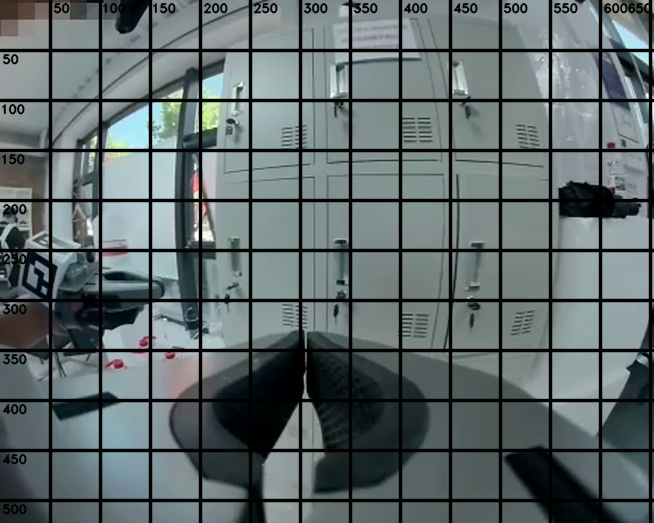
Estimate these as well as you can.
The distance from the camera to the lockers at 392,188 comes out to 46.3 cm.
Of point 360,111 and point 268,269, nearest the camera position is point 360,111.
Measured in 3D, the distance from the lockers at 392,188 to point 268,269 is 37.7 cm.
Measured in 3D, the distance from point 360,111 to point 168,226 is 181.0 cm.
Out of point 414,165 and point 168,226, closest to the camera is point 414,165.
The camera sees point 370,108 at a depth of 42.8 cm.
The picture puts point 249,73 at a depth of 44.8 cm.
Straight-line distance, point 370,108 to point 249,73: 38.3 cm.
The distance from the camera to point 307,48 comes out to 41.0 cm.
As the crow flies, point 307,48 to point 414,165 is 44.7 cm.
